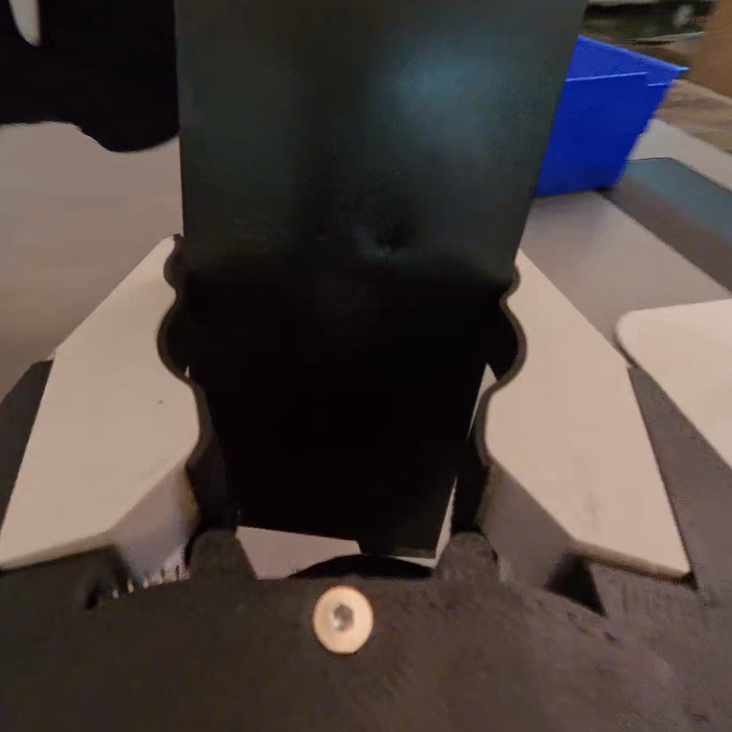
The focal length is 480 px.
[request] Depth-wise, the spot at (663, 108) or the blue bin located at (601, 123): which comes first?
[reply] The blue bin located at (601, 123) is closest.
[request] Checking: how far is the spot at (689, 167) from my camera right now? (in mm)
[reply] It's roughly 465 millimeters from the lens.
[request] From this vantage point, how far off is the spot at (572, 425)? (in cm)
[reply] Roughly 8.0 centimeters.
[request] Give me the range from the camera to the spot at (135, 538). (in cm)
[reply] About 6.5 centimeters.
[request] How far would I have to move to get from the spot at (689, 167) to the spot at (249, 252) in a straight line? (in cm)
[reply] Just about 53.0 centimeters.
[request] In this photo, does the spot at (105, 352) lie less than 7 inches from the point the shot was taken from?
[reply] Yes.
